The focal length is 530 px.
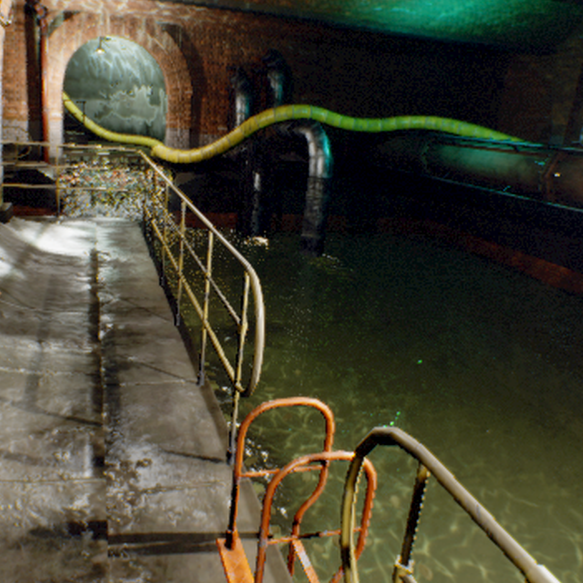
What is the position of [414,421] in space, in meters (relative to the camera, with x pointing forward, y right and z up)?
(14.38, 3.12, -3.33)

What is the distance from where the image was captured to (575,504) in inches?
454

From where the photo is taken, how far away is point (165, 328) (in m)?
5.26

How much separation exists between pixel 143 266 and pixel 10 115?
10.7 meters

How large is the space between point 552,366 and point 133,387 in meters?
12.0

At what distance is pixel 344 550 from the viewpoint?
189 cm

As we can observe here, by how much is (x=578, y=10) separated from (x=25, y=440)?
1319 cm

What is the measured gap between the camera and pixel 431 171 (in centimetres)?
1480

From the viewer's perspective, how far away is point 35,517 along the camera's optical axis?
2581 mm

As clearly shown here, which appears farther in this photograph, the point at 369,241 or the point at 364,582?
the point at 369,241

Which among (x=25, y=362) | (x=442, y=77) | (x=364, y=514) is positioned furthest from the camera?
(x=442, y=77)

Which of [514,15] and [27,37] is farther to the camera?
[27,37]

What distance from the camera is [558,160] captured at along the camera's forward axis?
1073 cm

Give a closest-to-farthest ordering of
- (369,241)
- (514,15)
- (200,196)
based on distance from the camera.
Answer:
(514,15)
(200,196)
(369,241)

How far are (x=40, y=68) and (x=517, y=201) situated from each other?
1446cm

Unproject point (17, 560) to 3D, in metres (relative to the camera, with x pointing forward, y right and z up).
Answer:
(2.33, -1.23, -1.20)

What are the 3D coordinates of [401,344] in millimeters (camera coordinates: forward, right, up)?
(18006, 3515, -1698)

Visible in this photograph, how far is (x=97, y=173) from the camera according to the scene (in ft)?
55.7

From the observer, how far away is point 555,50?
14.3 m

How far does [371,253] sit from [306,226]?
188 inches

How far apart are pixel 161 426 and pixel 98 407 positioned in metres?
0.45

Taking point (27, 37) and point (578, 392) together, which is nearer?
point (578, 392)

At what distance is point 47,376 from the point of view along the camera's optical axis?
3840 millimetres
